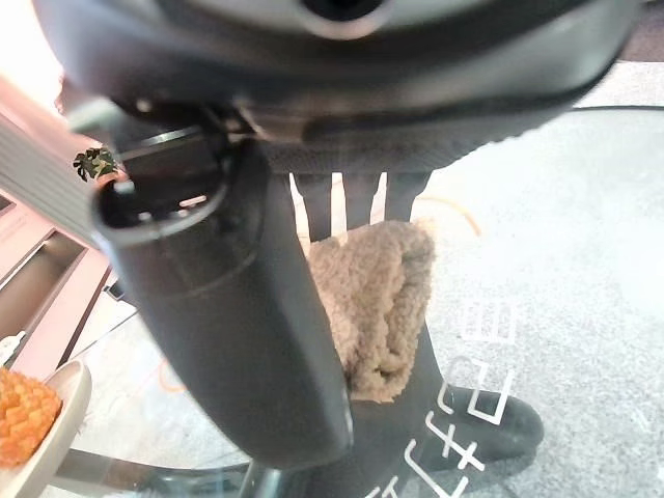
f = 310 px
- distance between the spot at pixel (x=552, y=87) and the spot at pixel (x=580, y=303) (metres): 0.550
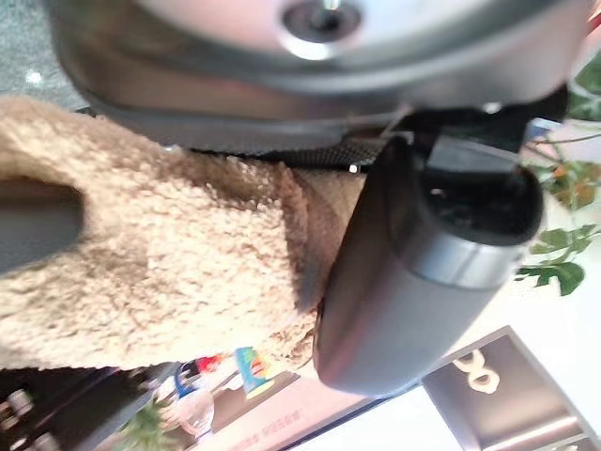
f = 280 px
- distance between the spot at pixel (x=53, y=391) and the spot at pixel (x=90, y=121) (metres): 0.112
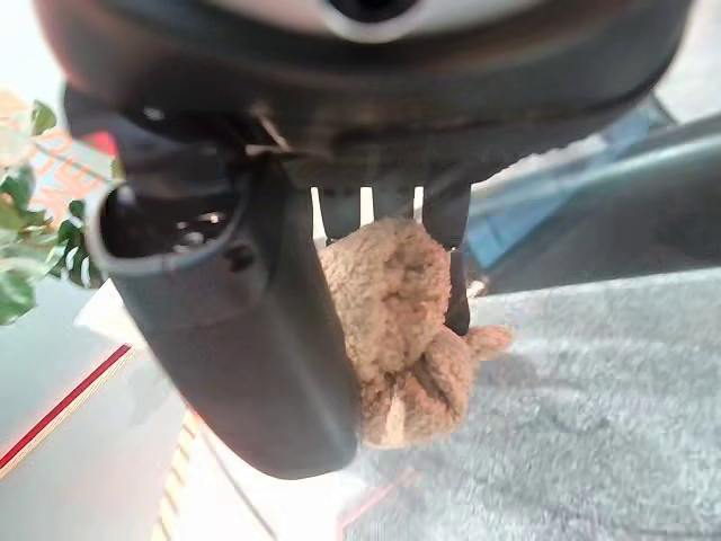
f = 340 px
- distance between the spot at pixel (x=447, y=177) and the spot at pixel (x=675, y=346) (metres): 0.141
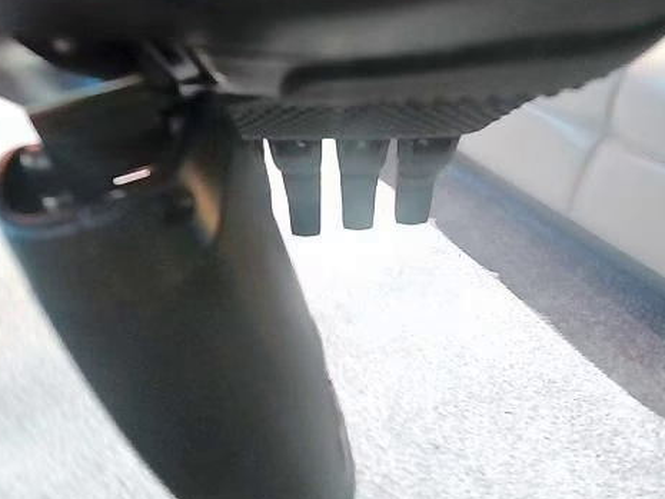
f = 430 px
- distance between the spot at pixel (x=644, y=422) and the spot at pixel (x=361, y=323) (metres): 0.378
